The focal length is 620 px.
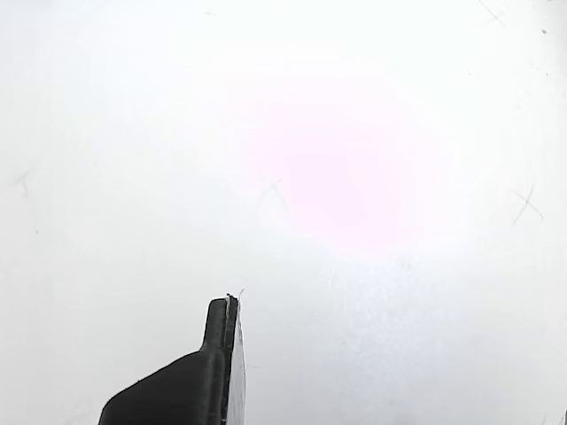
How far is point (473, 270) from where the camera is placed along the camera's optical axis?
237 mm

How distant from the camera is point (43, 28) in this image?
0.895 feet

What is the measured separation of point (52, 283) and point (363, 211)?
128mm

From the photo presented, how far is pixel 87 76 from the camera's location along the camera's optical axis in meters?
0.261

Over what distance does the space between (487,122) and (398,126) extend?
0.044 meters

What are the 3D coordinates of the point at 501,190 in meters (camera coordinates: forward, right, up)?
(0.252, 0.087, 0.010)

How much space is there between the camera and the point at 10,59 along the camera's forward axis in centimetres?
26.4

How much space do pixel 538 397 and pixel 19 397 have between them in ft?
0.676

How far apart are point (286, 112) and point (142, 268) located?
9.0 cm

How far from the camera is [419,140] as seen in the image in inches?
10.16

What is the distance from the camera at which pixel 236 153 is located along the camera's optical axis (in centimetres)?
24.9

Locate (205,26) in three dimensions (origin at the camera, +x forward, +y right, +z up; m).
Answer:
(0.276, -0.045, 0.090)

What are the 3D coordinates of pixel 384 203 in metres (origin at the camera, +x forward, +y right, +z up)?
(0.245, 0.034, 0.005)

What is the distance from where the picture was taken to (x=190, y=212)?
0.238m

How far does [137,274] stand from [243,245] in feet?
0.140

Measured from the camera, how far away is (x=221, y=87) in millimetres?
262

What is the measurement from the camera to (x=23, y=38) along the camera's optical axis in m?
0.270

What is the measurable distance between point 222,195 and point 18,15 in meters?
0.161
